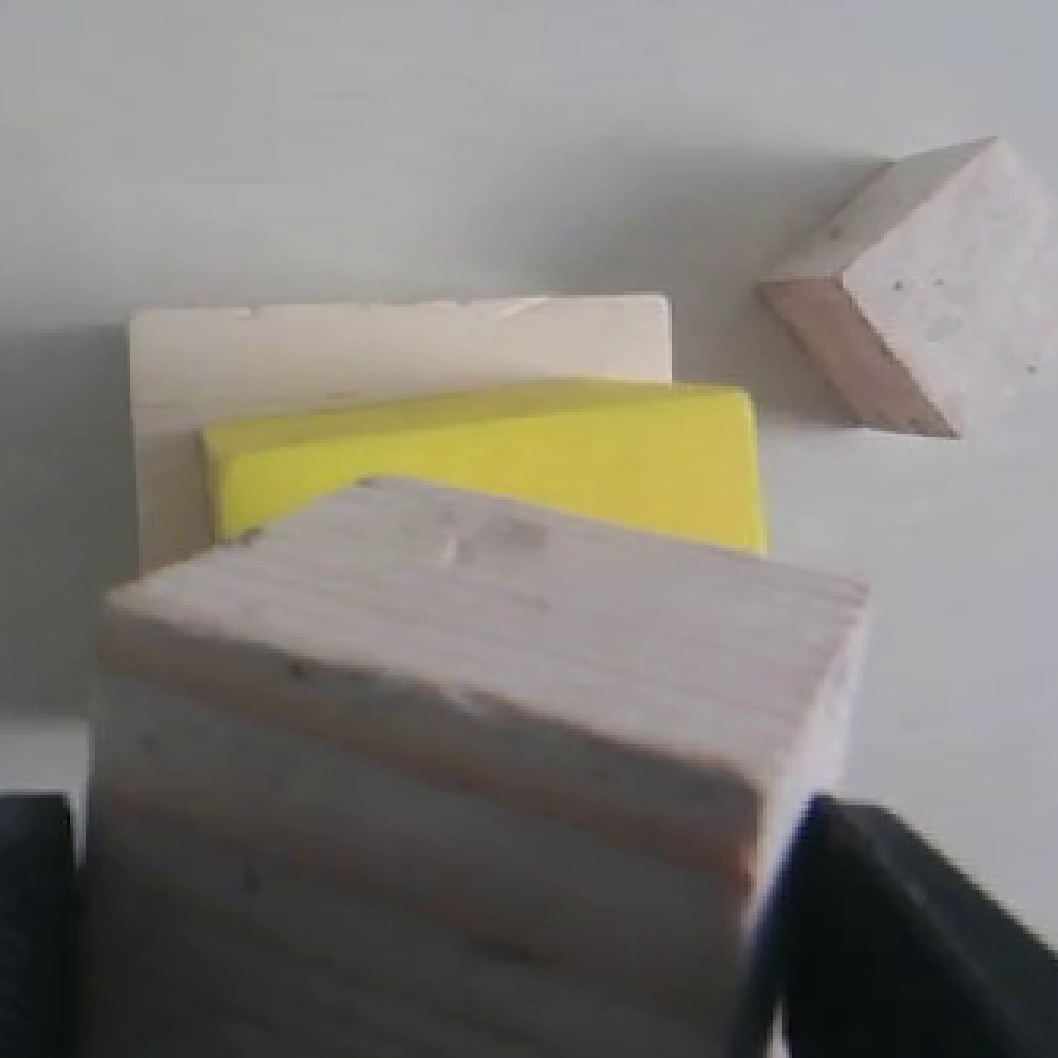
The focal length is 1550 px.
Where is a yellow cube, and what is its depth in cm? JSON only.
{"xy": [612, 451], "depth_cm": 17.1}
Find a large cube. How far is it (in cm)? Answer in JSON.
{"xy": [457, 761], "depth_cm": 9.6}
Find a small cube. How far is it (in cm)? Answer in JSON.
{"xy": [942, 286], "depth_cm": 28.0}
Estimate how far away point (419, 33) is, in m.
0.300
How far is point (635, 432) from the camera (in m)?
0.172
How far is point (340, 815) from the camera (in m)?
0.100
